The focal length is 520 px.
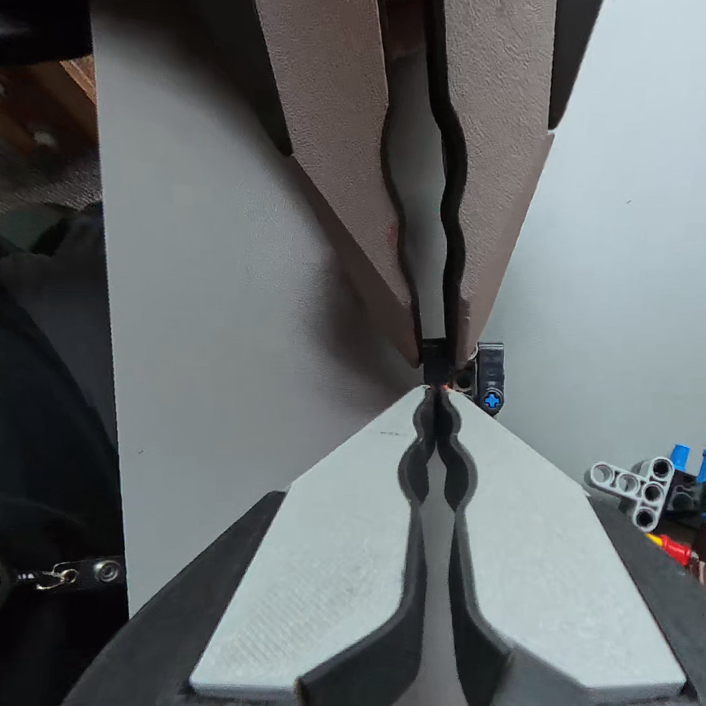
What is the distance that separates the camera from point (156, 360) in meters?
0.191

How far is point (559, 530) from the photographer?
7.9 centimetres

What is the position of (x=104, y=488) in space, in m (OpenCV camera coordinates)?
(-0.117, 0.070, 0.269)

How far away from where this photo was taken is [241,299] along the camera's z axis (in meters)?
0.194

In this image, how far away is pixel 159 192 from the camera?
211mm

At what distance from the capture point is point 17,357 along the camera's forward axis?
0.297 meters

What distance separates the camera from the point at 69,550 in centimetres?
23.3

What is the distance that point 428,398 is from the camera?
0.126 metres

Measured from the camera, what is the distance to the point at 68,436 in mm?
274

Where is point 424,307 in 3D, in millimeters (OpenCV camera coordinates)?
(27, -14, 185)

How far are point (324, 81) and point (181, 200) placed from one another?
9.7 cm

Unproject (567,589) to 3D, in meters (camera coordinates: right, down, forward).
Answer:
(0.032, 0.035, 0.068)

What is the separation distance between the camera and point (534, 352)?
0.565 ft
